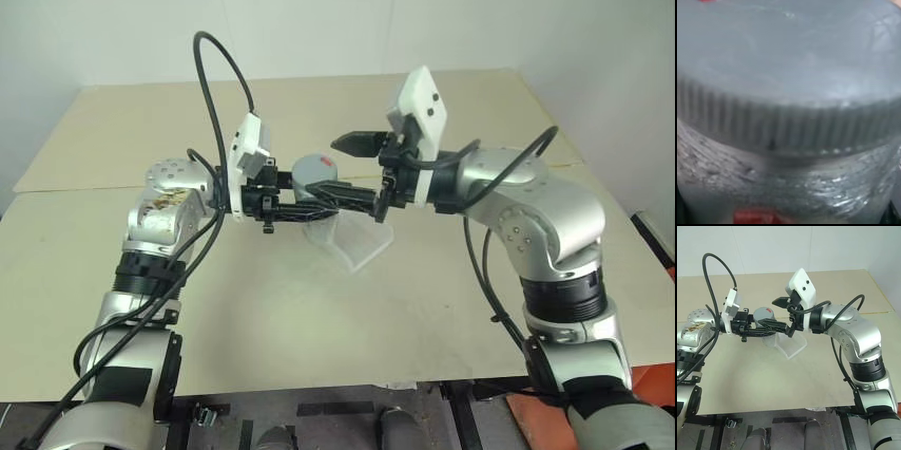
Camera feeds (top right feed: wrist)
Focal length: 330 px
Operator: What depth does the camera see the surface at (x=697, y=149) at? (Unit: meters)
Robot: Around 0.052m.
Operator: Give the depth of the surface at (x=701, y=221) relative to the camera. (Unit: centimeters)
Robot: I'd say 6.0cm.
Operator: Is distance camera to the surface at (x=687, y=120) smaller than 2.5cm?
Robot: No
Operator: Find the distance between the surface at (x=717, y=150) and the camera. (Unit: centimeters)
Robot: Estimated at 5.1cm.
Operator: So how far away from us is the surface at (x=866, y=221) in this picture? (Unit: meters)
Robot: Its depth is about 0.062m.
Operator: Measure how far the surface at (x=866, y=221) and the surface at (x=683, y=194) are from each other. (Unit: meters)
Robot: It's about 0.034m.
